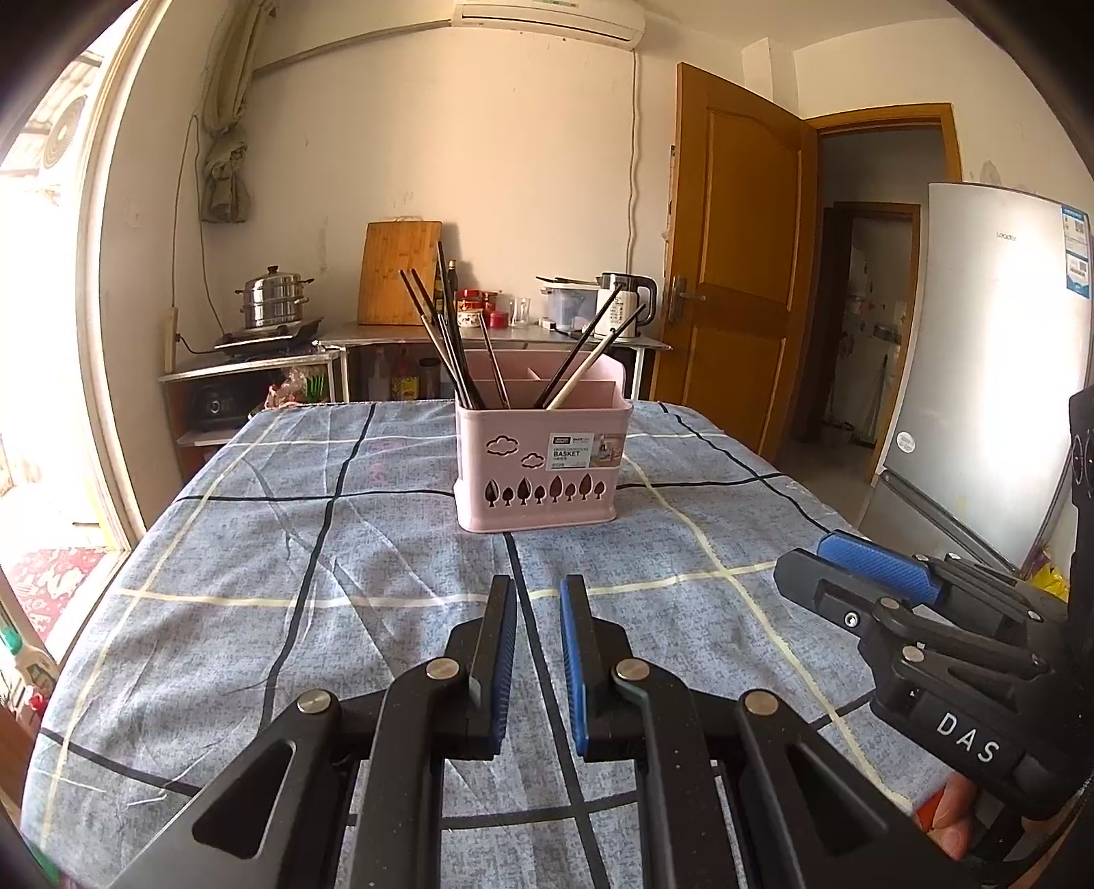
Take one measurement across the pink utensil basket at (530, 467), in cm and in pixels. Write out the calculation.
Real span ≈ 14.3 cm
Edge pixels: (456, 440), (623, 444)
Apparent span = √((623 − 456)² + (444 − 440)²) = 167 px
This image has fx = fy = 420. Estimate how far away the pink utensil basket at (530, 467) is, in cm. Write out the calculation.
Distance = focal length × real span ÷ apparent span = 420 × 14.3 ÷ 167 = 36.0 cm
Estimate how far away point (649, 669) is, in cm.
7.8
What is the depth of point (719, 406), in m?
1.693
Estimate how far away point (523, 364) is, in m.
0.400
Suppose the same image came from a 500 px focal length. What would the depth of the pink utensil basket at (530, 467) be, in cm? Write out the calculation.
Distance = focal length × real span ÷ apparent span = 500 × 14.3 ÷ 167 = 42.8 cm
